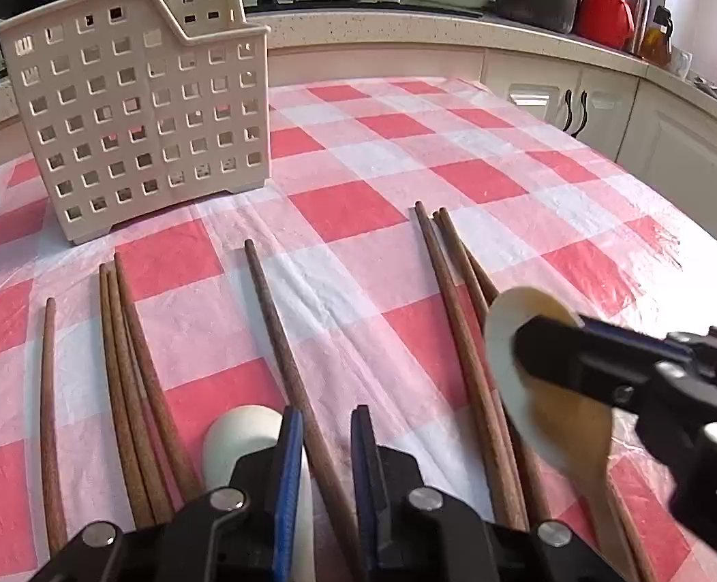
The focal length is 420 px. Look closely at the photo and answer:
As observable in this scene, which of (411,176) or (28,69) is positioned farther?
(411,176)

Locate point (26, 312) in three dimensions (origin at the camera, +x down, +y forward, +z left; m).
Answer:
(0.009, 0.180, 0.183)

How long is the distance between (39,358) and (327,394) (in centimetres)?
14.2

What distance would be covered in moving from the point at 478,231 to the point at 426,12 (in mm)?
470

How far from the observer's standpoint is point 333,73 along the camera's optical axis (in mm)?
482

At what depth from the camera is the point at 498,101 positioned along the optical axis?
488 mm

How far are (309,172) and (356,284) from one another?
0.125 metres

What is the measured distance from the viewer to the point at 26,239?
22.8 centimetres

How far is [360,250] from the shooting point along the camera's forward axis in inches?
9.06

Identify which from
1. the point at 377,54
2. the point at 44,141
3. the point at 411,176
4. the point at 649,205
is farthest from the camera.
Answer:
the point at 377,54

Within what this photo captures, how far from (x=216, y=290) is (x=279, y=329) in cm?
4.4

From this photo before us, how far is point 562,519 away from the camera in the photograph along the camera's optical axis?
126 mm

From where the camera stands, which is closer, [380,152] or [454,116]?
[380,152]

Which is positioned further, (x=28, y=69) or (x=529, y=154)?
(x=529, y=154)

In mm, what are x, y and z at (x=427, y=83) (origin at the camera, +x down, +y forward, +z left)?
(-284, 522, -98)

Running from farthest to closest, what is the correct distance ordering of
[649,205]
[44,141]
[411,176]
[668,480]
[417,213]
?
[649,205], [411,176], [417,213], [44,141], [668,480]

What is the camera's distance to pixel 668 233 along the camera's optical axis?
0.291 metres

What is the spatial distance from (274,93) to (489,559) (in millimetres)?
487

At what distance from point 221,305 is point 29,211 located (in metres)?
0.218

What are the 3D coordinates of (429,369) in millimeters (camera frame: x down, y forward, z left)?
(33, 174, -30)

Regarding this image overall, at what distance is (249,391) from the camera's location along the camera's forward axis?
0.160 m

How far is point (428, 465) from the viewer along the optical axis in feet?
0.462

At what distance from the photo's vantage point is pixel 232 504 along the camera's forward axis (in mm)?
75
